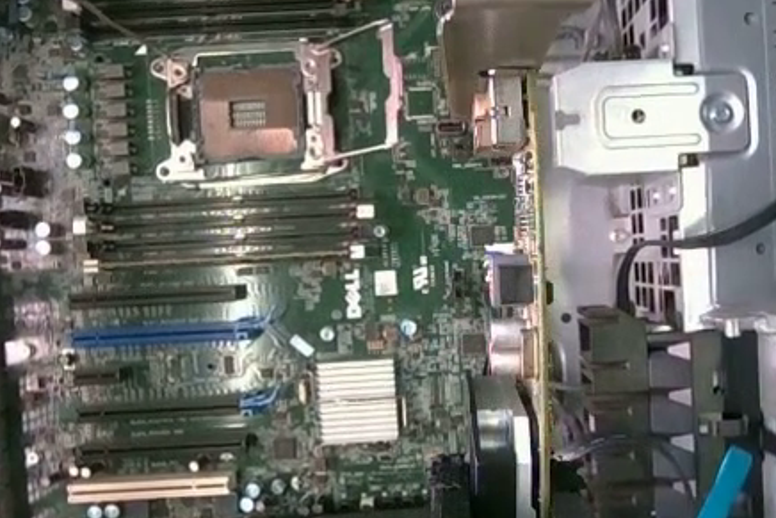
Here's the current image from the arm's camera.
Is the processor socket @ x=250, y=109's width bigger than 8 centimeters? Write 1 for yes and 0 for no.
0

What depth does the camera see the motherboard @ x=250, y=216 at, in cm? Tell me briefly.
The distance from the camera to the motherboard @ x=250, y=216 is 38.0 centimeters.

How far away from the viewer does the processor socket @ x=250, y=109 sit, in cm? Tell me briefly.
The distance from the camera to the processor socket @ x=250, y=109 is 37.9 centimeters.

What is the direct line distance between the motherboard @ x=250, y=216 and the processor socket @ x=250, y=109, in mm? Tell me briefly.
The real-world distance between the motherboard @ x=250, y=216 and the processor socket @ x=250, y=109 is approximately 58 millimeters.

